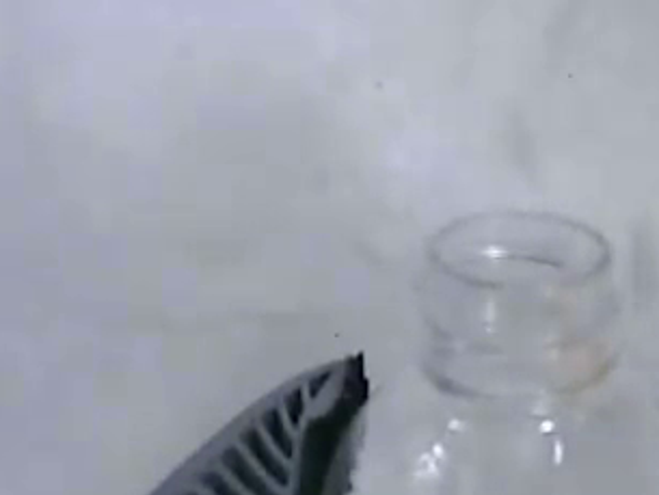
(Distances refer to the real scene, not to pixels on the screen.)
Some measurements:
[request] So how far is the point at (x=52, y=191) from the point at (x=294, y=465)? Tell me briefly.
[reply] Around 5.5 cm.
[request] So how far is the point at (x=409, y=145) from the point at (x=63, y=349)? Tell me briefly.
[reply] Around 5.9 cm.
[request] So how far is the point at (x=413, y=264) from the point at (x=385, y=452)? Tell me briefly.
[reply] Around 2.7 cm.
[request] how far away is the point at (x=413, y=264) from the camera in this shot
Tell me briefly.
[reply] Approximately 14.0 cm.
